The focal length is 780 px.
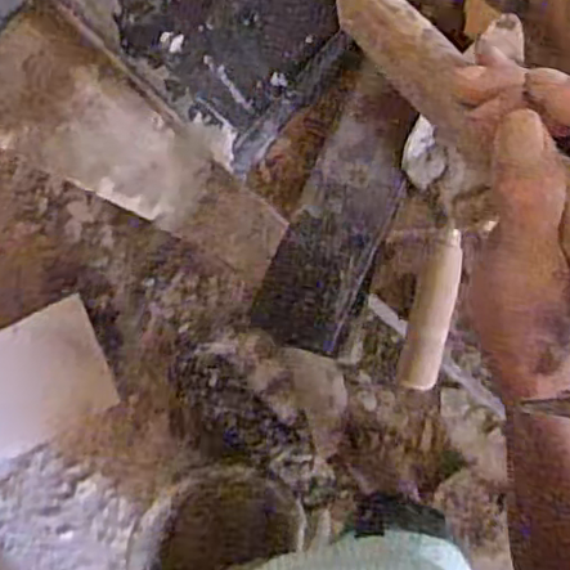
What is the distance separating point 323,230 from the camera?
25.78 inches

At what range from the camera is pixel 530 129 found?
245 mm

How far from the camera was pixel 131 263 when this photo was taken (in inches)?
58.26

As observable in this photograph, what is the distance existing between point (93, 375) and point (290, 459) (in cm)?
36.7

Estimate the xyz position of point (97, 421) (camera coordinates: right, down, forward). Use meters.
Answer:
(-0.308, 0.217, 1.453)

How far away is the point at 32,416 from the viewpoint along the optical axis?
4.837 ft

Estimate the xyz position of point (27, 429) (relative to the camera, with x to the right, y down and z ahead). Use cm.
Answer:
(-42.7, 23.0, 148.0)

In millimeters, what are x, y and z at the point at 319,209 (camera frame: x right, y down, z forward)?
(31, -66, 652)

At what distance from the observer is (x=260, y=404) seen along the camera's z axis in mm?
1433

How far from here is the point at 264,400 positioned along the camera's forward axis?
1.434 m

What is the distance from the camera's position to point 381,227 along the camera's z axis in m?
0.648

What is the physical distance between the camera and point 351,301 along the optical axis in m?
0.657

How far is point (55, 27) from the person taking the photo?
0.365 meters
